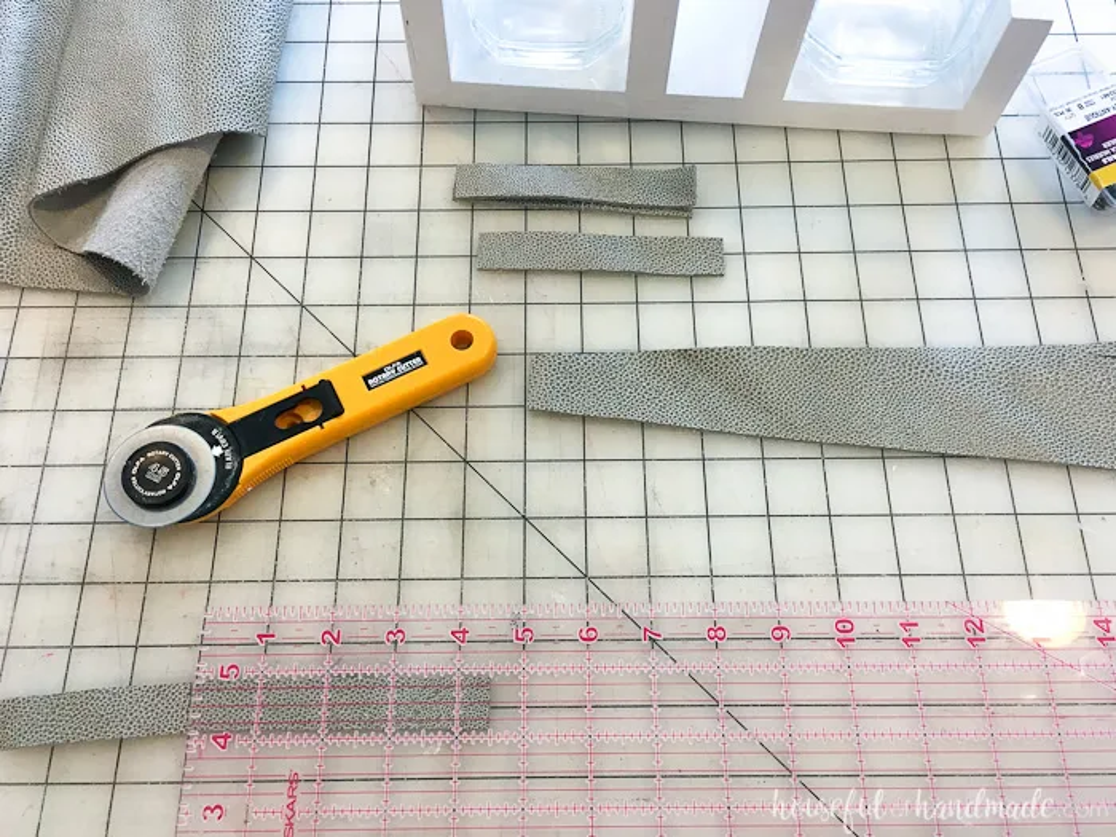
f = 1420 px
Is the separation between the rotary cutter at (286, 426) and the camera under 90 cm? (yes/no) Yes.
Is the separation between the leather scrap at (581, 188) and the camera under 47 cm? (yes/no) No.
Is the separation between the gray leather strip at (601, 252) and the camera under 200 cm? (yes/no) Yes.
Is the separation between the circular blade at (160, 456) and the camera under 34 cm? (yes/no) No.
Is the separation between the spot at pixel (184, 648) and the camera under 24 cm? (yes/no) No.
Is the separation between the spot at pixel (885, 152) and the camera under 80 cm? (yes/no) Yes.
